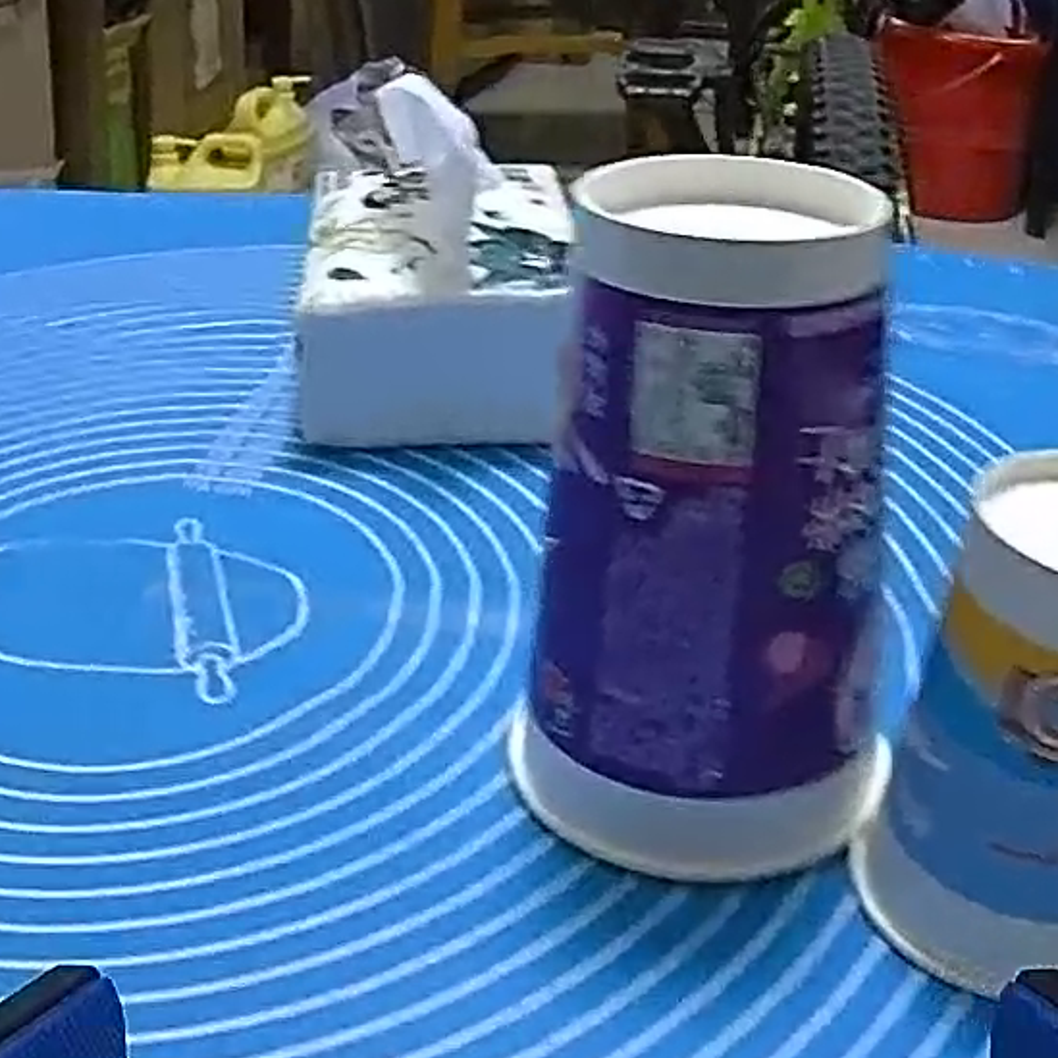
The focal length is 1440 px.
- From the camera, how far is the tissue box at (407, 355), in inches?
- It's about 16.1 inches away.
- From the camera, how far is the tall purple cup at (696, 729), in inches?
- It's about 10.4 inches away.
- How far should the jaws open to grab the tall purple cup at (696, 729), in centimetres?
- Somewhere near 6.0 centimetres.
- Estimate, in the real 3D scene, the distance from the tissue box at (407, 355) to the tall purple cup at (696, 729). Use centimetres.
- Somewhere around 18.9 centimetres.
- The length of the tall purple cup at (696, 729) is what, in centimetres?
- Best guess, 13.6 centimetres.
